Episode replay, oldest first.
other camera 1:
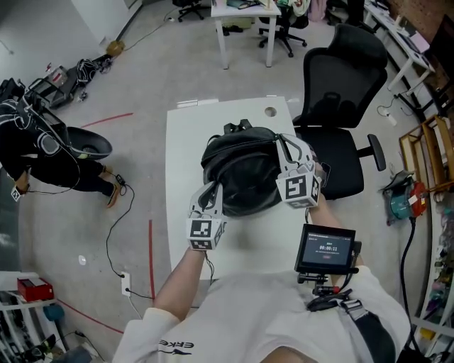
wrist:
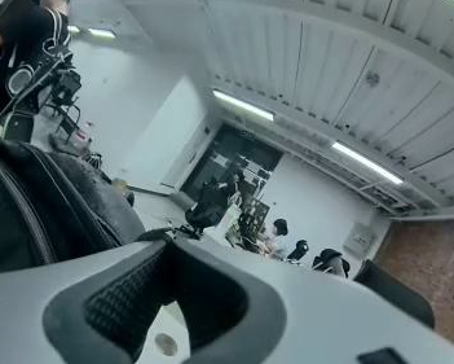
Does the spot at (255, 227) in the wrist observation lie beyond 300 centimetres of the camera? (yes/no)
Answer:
no
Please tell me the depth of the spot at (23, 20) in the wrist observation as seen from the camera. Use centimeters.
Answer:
39 centimetres
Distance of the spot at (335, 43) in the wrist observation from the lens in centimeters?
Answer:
165 centimetres
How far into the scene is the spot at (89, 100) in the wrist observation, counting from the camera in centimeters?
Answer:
314 centimetres
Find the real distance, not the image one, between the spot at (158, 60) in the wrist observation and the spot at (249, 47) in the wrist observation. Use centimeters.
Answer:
183 centimetres
